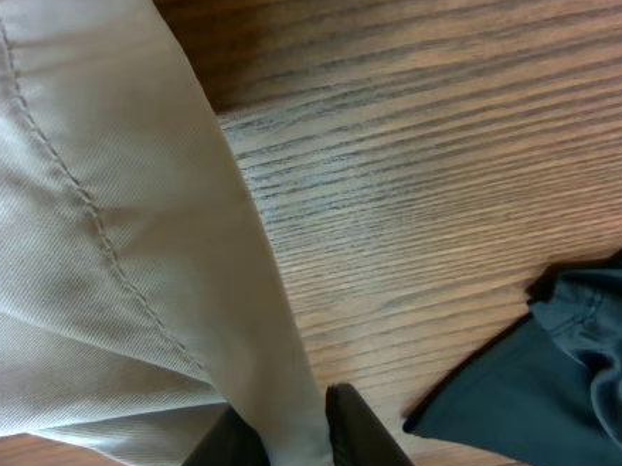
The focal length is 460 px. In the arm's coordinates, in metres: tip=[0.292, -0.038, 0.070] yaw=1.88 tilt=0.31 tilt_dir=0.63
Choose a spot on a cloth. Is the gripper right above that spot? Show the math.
Cloth: at (23, 112)
Going straight down, the gripper lands at: (275, 191)
Offset right in the image: about -0.072 m
Offset up in the image: about 0.029 m
Image right, in the arm's axes = (cos(yaw), sin(yaw)) = (cos(1.88), sin(1.88)) = (-0.304, 0.953)
Image up, in the arm's axes = (-sin(yaw), cos(yaw)) = (-0.953, -0.304)
Move = offset right * image right + offset up * image up = -0.072 * (-0.304, 0.953) + 0.029 * (-0.953, -0.304) = (-0.006, -0.077) m
Goal = tip + move = (0.292, -0.038) + (-0.006, -0.077) = (0.286, -0.115) m
Length of the move = sqrt((-0.006)^2 + (-0.077)^2) = 0.077 m
Lined up (within 0.02 m)? 0.077 >= 0.02, so no
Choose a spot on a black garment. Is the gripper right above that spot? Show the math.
Black garment: at (590, 395)
Going straight down, the gripper lands at: (275, 191)
Offset right in the image: about 0.154 m
Offset up in the image: about -0.123 m
Image right, in the arm's axes = (cos(yaw), sin(yaw)) = (cos(1.88), sin(1.88)) = (-0.304, 0.953)
Image up, in the arm's axes = (-sin(yaw), cos(yaw)) = (-0.953, -0.304)
Move = offset right * image right + offset up * image up = 0.154 * (-0.304, 0.953) + (-0.123) * (-0.953, -0.304) = (0.070, 0.184) m
Goal = tip + move = (0.292, -0.038) + (0.070, 0.184) = (0.362, 0.146) m
Length of the move = sqrt(0.070^2 + 0.184^2) = 0.197 m
Lined up (within 0.02 m)? 0.197 >= 0.02, so no
